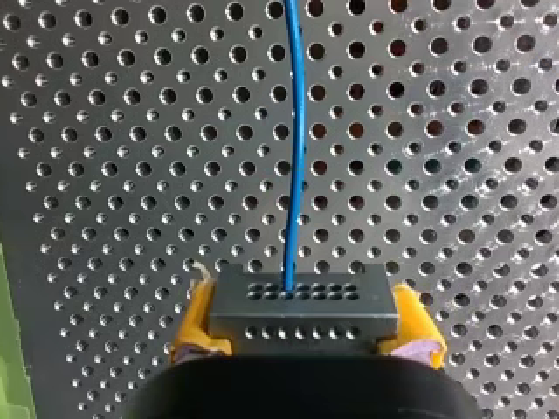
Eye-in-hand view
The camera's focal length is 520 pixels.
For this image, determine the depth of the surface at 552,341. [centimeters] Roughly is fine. About 30 cm
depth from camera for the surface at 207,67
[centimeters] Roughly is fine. About 28 cm
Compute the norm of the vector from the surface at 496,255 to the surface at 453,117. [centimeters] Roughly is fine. About 8 cm
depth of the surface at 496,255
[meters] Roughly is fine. About 0.29 m
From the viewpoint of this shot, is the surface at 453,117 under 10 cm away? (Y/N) N
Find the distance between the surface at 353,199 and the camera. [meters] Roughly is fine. About 0.30 m
